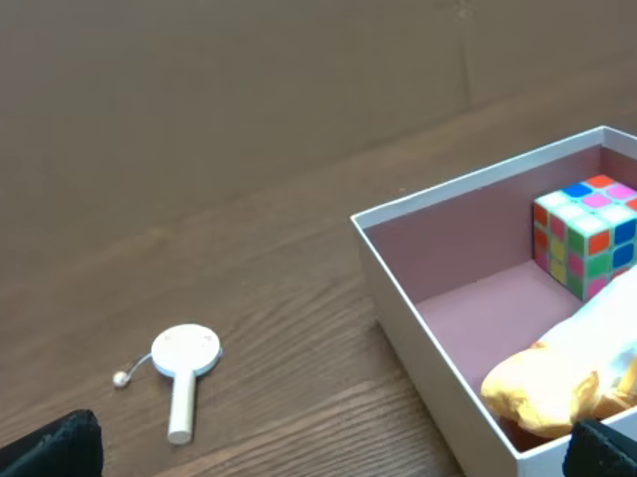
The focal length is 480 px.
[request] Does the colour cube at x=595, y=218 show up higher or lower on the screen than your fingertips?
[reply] The colour cube at x=595, y=218 is higher in the photo.
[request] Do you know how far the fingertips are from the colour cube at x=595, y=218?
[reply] Around 27.4 centimetres to the colour cube at x=595, y=218.
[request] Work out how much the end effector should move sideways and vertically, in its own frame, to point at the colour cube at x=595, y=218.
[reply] Shift 16.5 centimetres right and 3.4 centimetres down.
